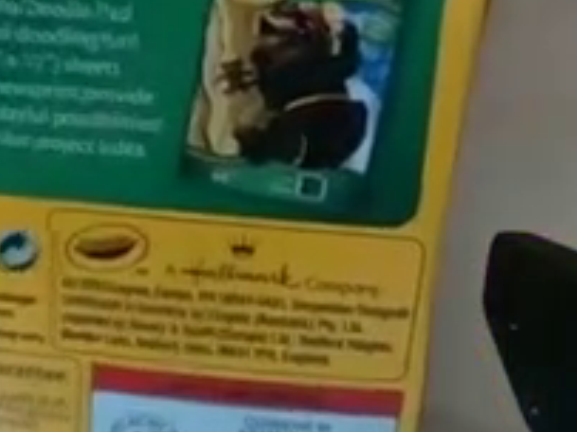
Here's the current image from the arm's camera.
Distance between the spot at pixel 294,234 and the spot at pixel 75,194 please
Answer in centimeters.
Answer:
Close to 2.5 centimeters.
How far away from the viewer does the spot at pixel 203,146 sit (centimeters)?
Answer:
About 10.3 centimeters from the camera.
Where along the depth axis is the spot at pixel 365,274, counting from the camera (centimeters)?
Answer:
Roughly 11.1 centimeters from the viewpoint.
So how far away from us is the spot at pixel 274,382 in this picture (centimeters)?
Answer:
11.5 centimeters, roughly.
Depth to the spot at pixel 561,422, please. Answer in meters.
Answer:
Maybe 0.104 meters.
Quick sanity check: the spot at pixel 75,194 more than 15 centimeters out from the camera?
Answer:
No.
